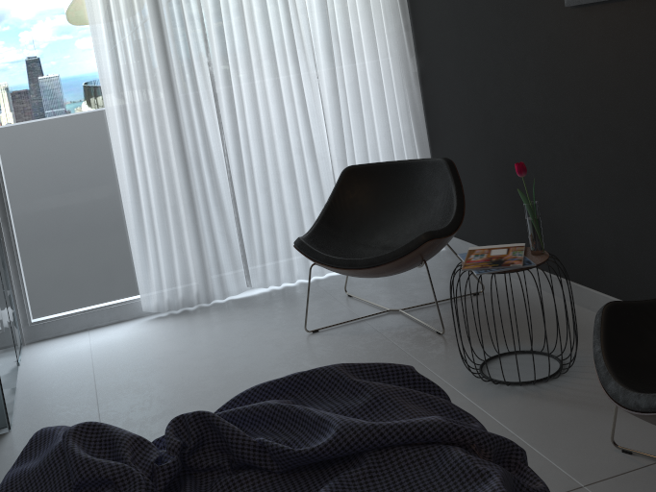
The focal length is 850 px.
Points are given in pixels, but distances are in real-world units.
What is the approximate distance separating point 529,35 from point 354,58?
1.29 metres

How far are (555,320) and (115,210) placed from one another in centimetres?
241

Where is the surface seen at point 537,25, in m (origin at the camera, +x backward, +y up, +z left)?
(-3.72, 0.97, -0.93)

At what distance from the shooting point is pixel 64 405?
3723mm

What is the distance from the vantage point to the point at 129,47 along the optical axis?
14.8 ft

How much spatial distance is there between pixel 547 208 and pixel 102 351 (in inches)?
90.7

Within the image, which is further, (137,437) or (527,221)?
(527,221)

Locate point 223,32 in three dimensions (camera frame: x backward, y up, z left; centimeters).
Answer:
(-456, 117, 57)

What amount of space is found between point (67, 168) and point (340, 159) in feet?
5.09

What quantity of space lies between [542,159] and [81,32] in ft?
8.29

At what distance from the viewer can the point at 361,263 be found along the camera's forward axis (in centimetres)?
384

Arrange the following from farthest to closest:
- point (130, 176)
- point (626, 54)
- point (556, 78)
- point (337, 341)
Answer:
point (130, 176) → point (337, 341) → point (556, 78) → point (626, 54)

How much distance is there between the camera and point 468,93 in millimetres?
4484

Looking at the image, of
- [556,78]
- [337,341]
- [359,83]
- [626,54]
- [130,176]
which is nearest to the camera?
[626,54]

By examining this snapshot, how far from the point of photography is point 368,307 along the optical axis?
14.5ft

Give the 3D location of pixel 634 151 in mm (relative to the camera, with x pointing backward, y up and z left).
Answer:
(-3324, 368, -1177)

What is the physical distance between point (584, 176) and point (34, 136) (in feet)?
9.32

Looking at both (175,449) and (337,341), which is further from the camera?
(337,341)

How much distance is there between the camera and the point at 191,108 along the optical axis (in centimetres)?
467

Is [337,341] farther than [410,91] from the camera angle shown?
No

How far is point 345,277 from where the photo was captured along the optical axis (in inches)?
197

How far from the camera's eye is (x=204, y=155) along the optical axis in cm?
472

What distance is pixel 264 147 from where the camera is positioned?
4821mm
